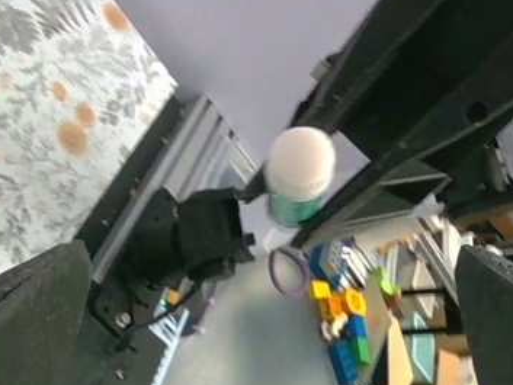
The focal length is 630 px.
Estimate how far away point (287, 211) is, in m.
0.193
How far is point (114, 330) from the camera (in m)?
0.623
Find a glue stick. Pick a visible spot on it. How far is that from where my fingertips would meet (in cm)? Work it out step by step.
Where the fingertips would meet: at (268, 256), depth ≈ 14.9 cm
Glue stick: at (298, 160), depth ≈ 17.2 cm
Forward = object depth - fingertip depth = 17.2 - 14.9 = 2.3 cm
Right of the fingertips ≈ 0.8 cm
Down from the fingertips ≈ -2.4 cm
Distance = √(forward² + right² + down²) = √(2.3² + 0.8² + (-2.4)²) = 3.4 cm
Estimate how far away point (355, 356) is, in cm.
98.8
